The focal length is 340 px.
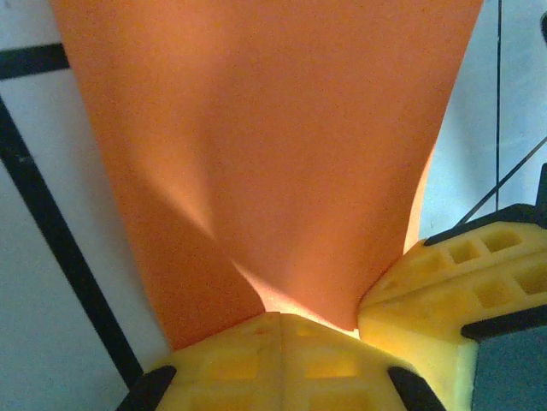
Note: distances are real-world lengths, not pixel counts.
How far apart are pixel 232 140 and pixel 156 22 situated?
26mm

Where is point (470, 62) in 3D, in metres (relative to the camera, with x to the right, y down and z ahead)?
(0.087, -0.063, 0.147)

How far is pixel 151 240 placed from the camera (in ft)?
0.222

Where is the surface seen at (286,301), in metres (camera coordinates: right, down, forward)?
(0.004, 0.027, 0.095)

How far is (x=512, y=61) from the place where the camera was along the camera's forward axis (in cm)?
17.8

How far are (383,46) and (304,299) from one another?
0.081m

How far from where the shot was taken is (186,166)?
6.9 cm

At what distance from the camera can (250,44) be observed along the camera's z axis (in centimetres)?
7.4

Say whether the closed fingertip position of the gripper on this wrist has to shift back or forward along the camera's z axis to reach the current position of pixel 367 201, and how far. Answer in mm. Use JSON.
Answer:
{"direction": "forward", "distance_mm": 18}

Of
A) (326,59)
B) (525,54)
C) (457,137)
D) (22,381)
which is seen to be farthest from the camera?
(525,54)

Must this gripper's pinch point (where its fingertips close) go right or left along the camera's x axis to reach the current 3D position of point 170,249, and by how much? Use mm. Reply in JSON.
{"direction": "left", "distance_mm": 22}

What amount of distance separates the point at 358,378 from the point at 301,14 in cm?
8.1

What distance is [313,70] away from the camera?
0.285 ft

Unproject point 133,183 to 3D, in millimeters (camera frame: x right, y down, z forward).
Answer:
(-26, -4, 63)

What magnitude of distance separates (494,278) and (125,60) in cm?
10.9

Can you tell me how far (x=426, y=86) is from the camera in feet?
0.406

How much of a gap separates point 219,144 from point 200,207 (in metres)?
0.014

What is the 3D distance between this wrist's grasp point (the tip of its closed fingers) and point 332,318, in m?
0.025

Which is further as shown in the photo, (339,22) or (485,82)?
(485,82)

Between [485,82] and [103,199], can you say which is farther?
[485,82]

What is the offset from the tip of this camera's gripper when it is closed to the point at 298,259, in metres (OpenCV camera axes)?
(0.006, -0.020, 0.001)

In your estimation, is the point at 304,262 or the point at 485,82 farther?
the point at 485,82

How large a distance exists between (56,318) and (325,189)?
7.0cm

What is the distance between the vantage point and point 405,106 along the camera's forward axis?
11.7cm

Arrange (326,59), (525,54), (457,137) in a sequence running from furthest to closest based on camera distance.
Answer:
(525,54)
(457,137)
(326,59)

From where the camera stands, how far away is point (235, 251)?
80 millimetres

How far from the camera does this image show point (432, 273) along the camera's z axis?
112mm
